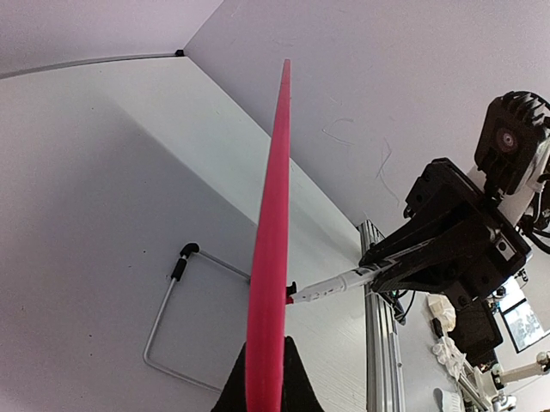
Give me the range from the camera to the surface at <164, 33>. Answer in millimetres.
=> 588
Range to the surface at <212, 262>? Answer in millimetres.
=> 355
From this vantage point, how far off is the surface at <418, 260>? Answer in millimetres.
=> 149
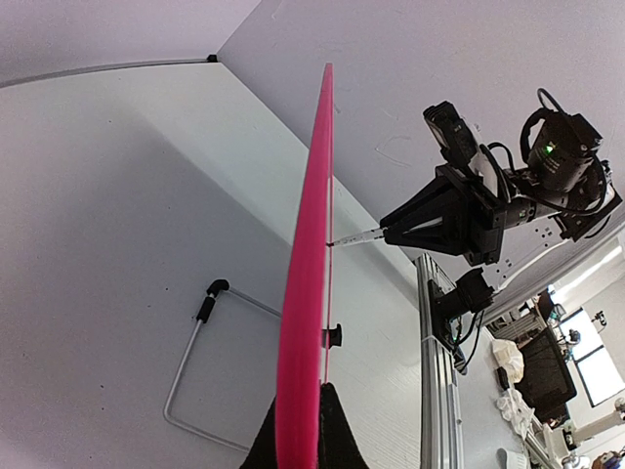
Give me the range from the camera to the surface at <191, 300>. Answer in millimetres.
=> 296
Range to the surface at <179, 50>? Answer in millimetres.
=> 586
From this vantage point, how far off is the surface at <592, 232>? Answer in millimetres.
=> 433
